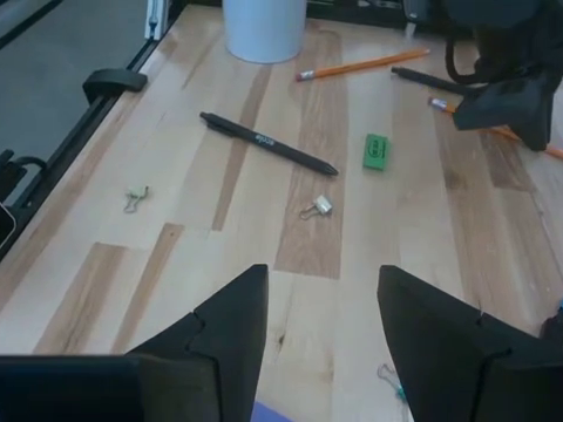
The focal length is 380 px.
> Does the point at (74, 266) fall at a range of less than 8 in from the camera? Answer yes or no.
No.
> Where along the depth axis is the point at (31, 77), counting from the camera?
Depth: 1847 mm.
